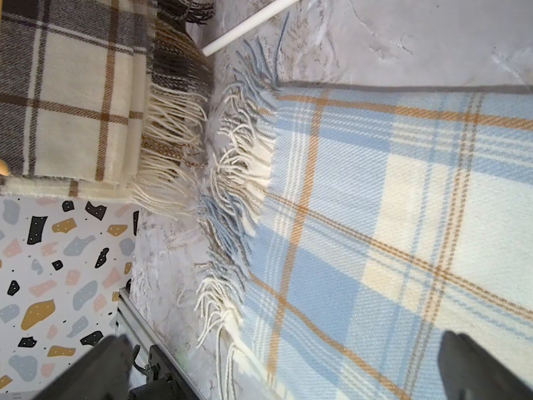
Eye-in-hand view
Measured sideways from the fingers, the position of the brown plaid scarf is 239 mm left.
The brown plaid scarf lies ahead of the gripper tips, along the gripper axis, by 306 mm.
